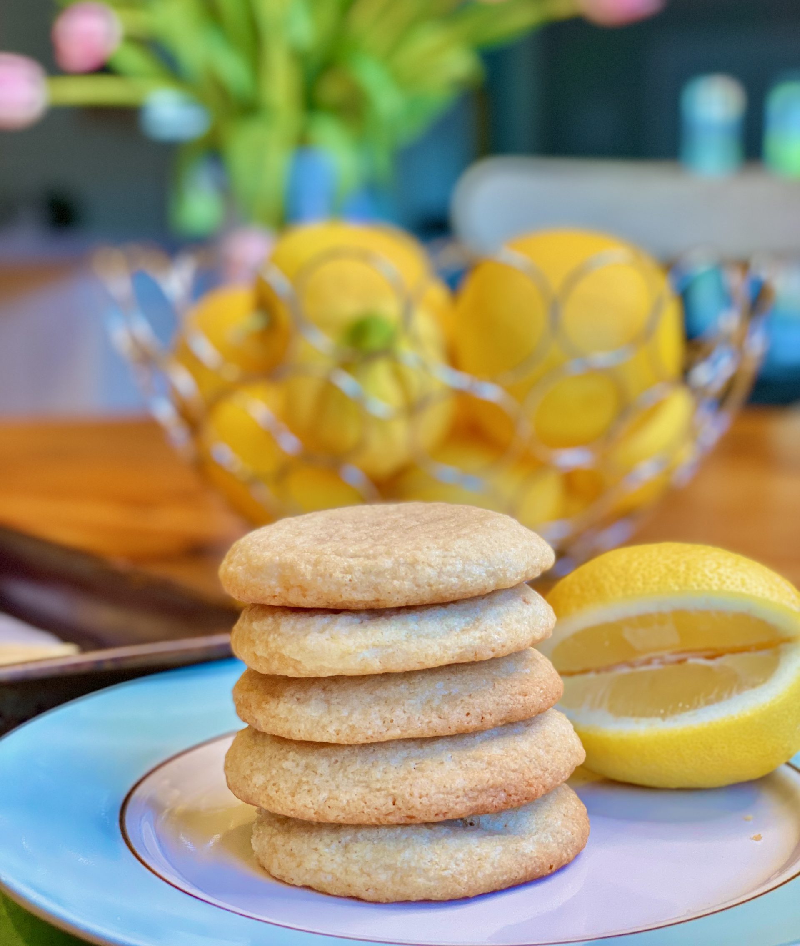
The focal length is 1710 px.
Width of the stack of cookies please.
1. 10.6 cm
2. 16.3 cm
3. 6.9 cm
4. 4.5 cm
3.
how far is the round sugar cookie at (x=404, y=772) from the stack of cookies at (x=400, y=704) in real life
1.4 cm
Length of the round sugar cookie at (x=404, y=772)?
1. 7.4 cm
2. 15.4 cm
1.
